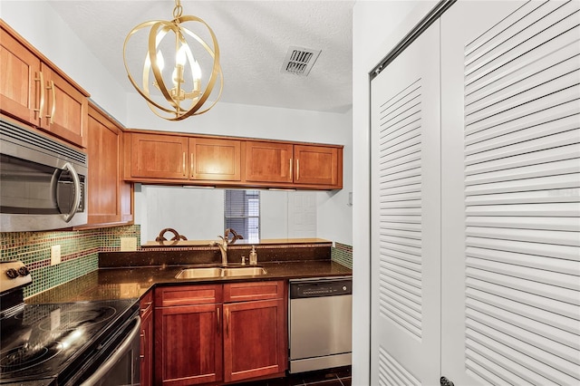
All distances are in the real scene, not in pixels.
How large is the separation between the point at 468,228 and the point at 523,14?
20.6 inches

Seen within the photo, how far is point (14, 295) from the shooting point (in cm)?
155

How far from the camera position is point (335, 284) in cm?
264

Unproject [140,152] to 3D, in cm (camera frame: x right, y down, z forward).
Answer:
(-134, -36, 266)

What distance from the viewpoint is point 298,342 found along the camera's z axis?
2.53 meters

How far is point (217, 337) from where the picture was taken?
7.72 feet

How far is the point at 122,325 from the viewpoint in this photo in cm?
159

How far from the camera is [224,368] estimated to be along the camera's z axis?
92.6 inches

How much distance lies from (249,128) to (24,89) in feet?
6.34

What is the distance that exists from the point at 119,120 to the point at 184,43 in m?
1.54

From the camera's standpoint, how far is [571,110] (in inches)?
22.4

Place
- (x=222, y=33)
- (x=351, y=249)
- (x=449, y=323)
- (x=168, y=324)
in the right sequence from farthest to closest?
(x=351, y=249)
(x=168, y=324)
(x=222, y=33)
(x=449, y=323)

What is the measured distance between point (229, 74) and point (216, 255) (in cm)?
172

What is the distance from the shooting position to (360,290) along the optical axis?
1.47 m

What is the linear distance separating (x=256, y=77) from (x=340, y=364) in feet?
8.47

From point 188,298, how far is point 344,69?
2.17 metres

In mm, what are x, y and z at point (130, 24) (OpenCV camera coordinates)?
(-952, -1006, 1760)

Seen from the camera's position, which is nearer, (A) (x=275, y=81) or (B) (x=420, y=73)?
(B) (x=420, y=73)

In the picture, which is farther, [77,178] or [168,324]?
[168,324]

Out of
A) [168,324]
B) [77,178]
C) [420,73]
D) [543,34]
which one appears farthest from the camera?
[168,324]

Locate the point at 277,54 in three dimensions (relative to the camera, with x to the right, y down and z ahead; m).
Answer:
(-0.09, -0.97, 2.09)

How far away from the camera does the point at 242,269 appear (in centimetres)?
289

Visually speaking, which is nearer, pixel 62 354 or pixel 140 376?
pixel 62 354
